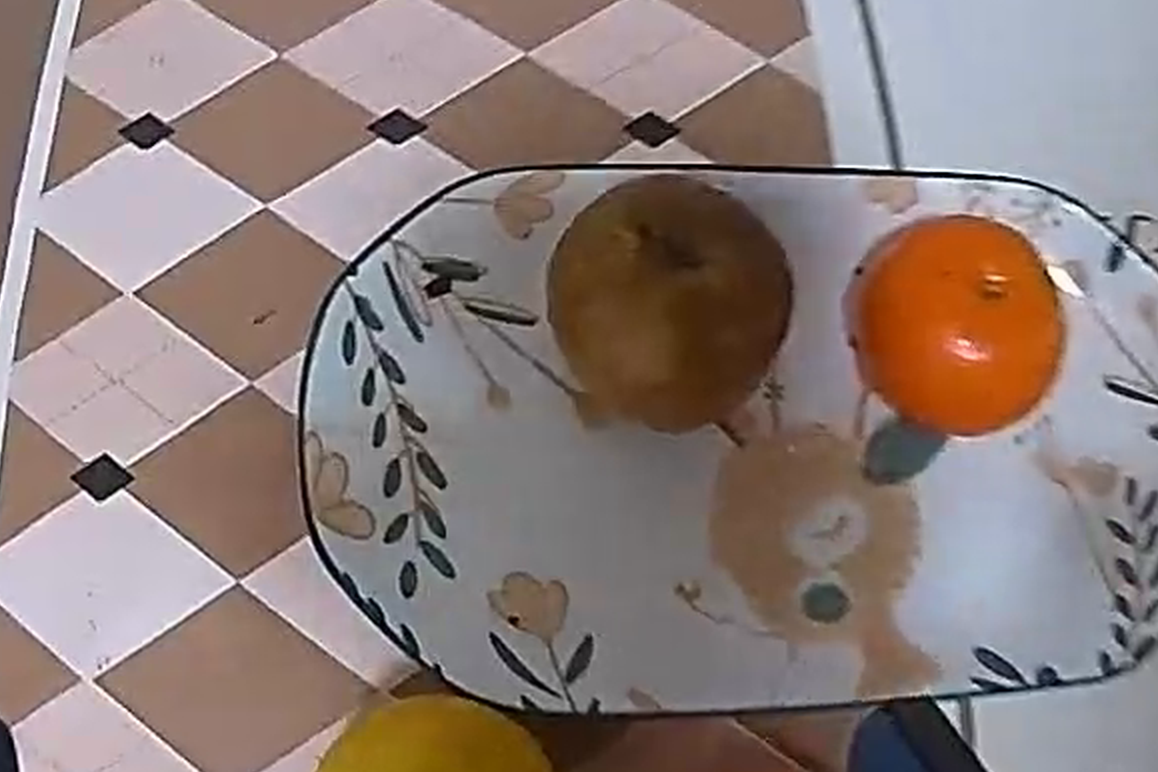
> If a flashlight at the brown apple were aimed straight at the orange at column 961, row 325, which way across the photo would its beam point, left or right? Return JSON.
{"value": "right"}
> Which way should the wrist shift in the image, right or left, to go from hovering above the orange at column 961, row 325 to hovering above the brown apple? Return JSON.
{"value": "left"}
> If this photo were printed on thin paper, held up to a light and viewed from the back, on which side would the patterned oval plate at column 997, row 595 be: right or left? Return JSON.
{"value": "left"}
